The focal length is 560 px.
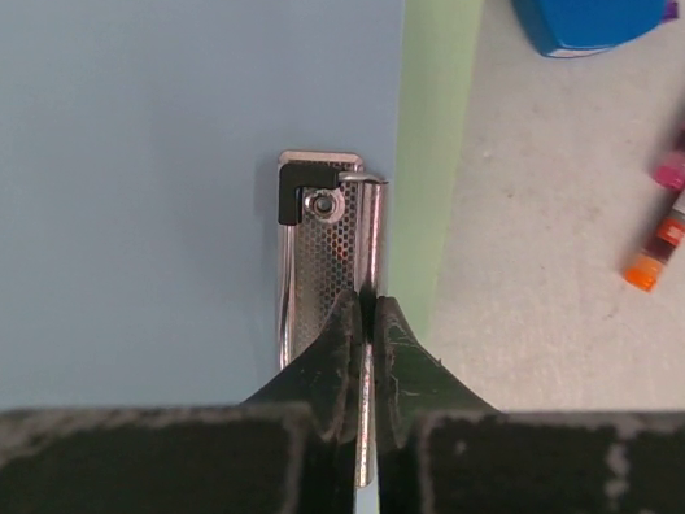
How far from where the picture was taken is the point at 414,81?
0.529 ft

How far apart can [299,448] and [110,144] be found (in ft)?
0.501

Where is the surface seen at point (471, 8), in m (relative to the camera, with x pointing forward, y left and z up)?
(0.153, -0.036, 0.070)

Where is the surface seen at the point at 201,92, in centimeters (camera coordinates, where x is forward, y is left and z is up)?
(16.4, 4.1, 4.8)

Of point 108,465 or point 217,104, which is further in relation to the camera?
point 217,104

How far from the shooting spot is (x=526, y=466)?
0.032m

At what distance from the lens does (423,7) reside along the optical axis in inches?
6.11

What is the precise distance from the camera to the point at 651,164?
0.183 metres

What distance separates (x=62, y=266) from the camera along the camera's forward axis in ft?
0.586

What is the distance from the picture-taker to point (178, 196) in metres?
0.171

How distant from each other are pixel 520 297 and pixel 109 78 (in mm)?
148

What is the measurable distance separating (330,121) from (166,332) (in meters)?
0.085

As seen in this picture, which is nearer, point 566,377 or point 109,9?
point 109,9

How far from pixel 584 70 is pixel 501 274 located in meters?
0.073

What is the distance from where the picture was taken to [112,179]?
6.77 inches

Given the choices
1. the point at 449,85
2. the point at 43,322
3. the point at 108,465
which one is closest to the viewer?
the point at 108,465

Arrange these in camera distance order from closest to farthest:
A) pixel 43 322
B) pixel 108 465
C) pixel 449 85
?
pixel 108 465 < pixel 449 85 < pixel 43 322

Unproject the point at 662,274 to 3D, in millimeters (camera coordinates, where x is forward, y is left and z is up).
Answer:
(189, -113, -6)

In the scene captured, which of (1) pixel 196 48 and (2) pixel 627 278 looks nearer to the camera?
(1) pixel 196 48

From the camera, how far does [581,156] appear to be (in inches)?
7.19

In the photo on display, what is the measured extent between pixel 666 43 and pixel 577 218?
65 millimetres

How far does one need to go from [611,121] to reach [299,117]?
0.345ft

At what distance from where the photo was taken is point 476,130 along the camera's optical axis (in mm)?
181
